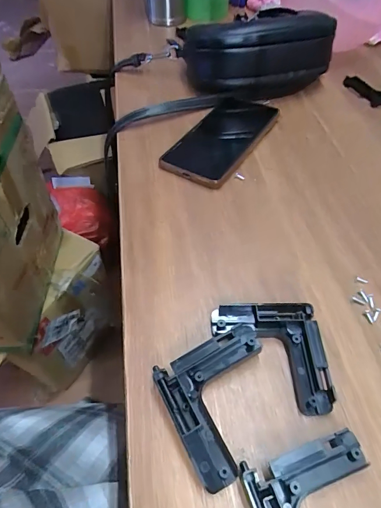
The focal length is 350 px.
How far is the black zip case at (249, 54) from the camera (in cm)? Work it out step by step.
Endpoints: (186, 71), (333, 40)
Actual span: about 20.4 cm
Span in pixels = sqrt((333 - 186)^2 + (71 - 40)^2) = 150 px
Depth = focal length * actual span / span in pixels = 350 * 20.4 / 150 = 47.6 cm
